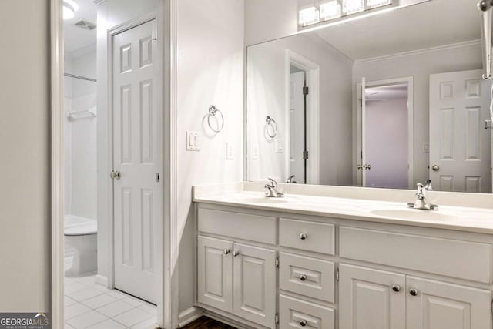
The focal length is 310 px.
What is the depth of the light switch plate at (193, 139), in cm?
203.3
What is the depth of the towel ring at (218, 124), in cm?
220.7
